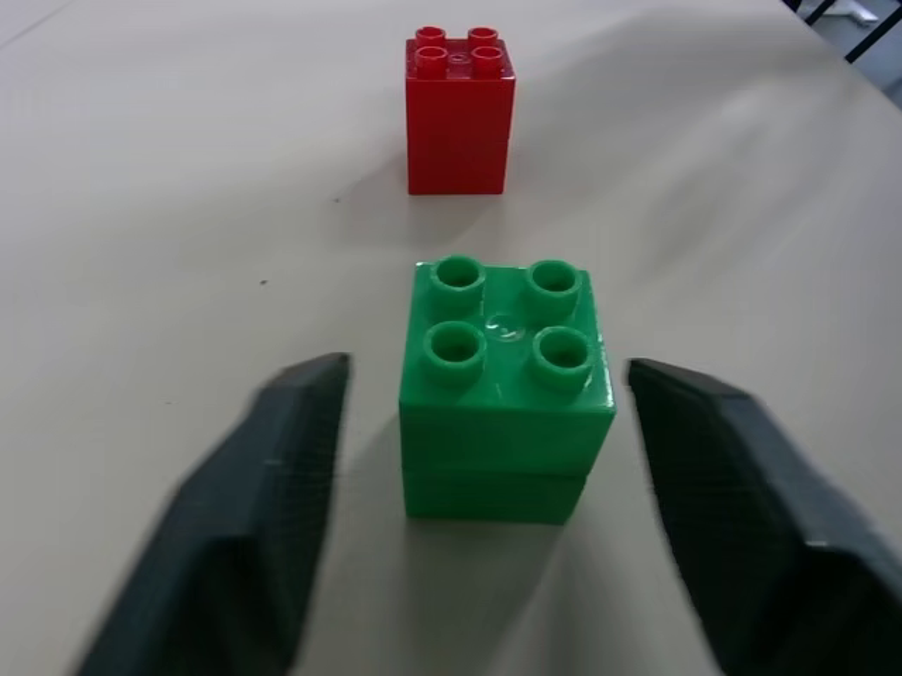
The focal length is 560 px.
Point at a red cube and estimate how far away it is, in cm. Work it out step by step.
Location: (461, 80)
Edge pixels: (460, 40), (460, 193)
Span in pixels = 193 − 40 = 153 px
True span ≈ 4.7 cm
Depth = focal length × true span ÷ span in pixels = 560 × 4.7 ÷ 153 = 17.2 cm
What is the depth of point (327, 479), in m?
0.087
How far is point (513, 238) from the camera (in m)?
0.166
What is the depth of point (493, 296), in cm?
9.7
